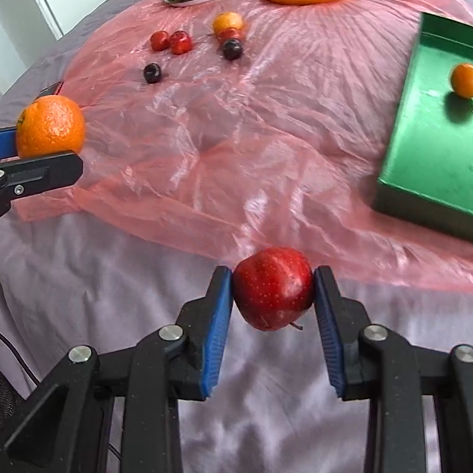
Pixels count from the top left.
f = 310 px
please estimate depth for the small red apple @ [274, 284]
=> Around 0.107 meters.
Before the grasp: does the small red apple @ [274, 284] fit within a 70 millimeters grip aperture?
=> Yes.
